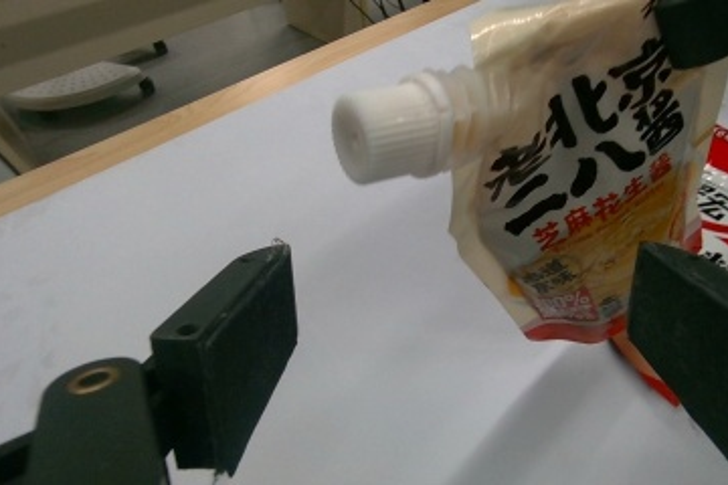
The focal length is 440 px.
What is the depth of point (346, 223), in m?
0.306
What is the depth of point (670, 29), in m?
0.099
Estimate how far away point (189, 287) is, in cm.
27.7
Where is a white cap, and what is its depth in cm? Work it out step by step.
Location: (391, 120)
Edges: (333, 136), (452, 121)
Apparent size = sqrt((452 - 333)**2 + (136 - 121)**2) = 120 px
True size ~ 2.4 cm
Depth = focal length * true size / apparent size = 440 * 2.4 / 120 = 8.8 cm
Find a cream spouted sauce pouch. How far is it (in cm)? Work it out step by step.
Location: (567, 128)
Edges: (457, 241), (654, 24)
Apparent size = sqrt((654 - 457)**2 + (241 - 24)**2) = 293 px
True size ~ 7.2 cm
Depth = focal length * true size / apparent size = 440 * 7.2 / 293 = 10.8 cm
